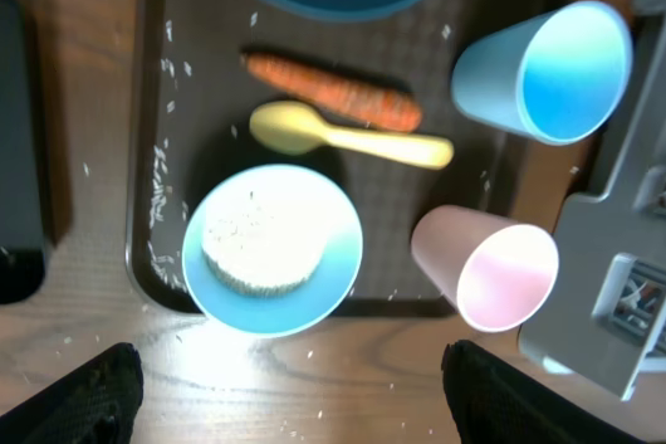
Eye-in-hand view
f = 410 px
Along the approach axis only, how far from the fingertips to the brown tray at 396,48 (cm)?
24cm.

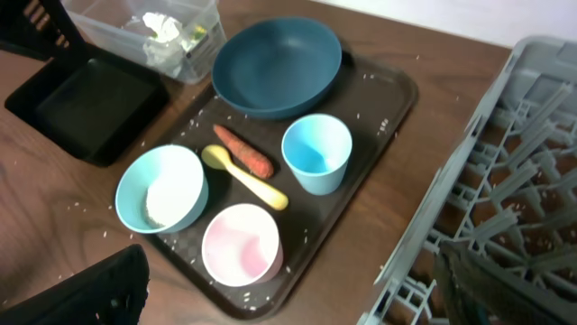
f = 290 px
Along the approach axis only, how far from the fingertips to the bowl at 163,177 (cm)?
30cm.

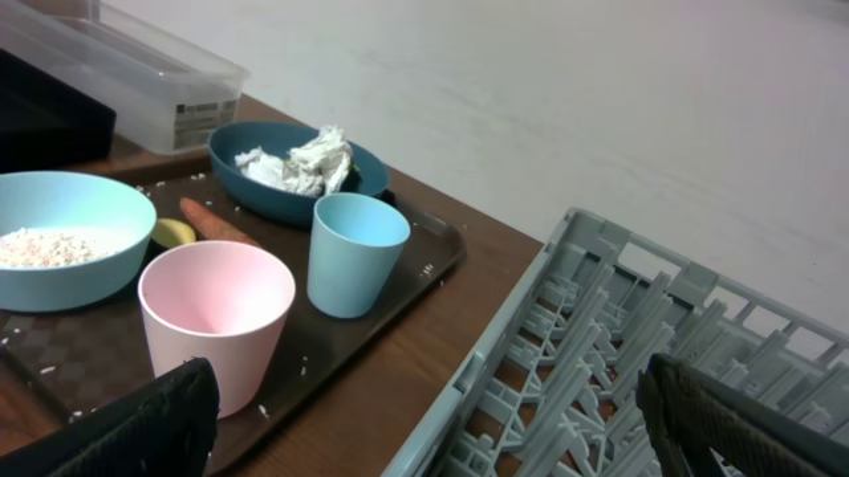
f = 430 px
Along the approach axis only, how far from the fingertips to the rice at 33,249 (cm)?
20cm.

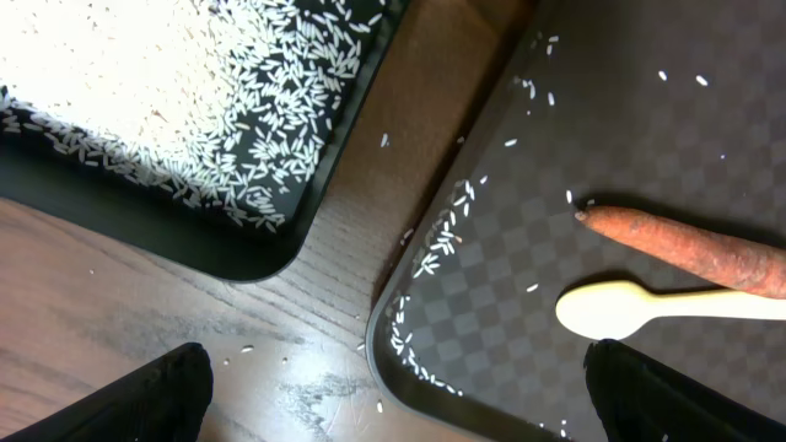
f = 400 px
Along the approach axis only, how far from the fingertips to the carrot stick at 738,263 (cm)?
11cm.

